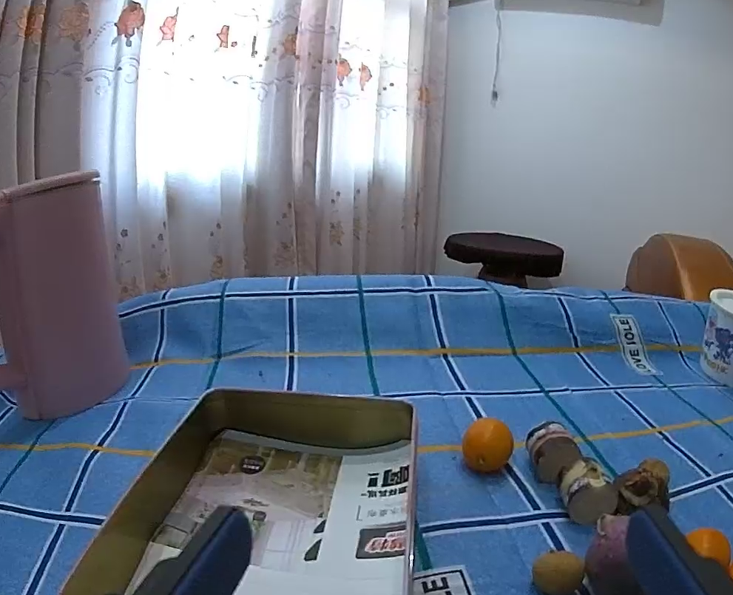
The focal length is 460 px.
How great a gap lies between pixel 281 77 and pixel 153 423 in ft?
4.258

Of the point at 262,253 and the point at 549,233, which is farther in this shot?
the point at 549,233

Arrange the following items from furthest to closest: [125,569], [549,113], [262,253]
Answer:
1. [549,113]
2. [262,253]
3. [125,569]

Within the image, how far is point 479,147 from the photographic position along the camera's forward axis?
8.303ft

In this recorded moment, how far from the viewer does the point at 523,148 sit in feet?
7.935

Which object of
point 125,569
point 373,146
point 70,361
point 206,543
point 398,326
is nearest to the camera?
point 206,543

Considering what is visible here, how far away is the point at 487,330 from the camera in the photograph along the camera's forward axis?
47.3 centimetres

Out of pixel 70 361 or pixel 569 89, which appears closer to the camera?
pixel 70 361

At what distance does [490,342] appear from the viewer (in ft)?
1.525

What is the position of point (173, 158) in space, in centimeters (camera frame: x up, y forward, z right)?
(40.5, 115.1, -54.5)

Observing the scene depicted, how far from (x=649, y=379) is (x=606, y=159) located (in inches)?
88.53

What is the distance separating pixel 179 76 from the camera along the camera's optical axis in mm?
1074

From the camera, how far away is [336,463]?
0.291m

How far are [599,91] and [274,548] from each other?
268.0 centimetres

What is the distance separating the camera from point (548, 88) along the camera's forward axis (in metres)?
2.265

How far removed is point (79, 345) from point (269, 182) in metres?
1.165

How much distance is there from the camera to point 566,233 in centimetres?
240.5

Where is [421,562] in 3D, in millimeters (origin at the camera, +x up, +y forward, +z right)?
(-139, 208, 26)

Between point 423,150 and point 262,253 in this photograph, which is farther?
point 423,150

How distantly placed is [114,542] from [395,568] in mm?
147

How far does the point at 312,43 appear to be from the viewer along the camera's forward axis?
4.735 feet

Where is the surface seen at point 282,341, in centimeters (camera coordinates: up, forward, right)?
(-4.4, 46.0, -8.6)

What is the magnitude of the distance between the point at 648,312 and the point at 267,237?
1.228 metres
